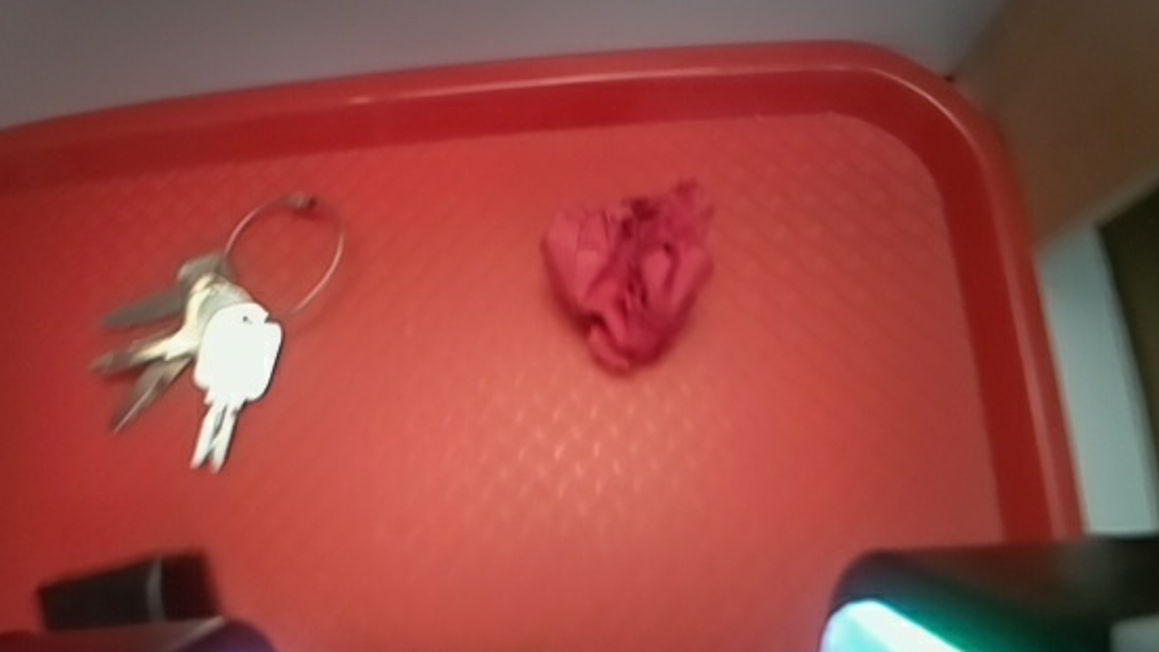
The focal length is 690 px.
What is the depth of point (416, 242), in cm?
22.9
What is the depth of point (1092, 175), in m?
0.181
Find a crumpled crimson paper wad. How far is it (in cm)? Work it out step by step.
Position in the image: (633, 273)
Edges: (558, 302), (710, 262)
Apparent size = sqrt((710 - 558)^2 + (302 - 262)^2) = 157 px
Actual size: about 4.4 cm
Depth = focal length * actual size / apparent size = 690 * 4.4 / 157 = 19.3 cm
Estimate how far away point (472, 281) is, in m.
0.226
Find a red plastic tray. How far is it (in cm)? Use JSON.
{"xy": [986, 219], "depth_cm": 21.2}
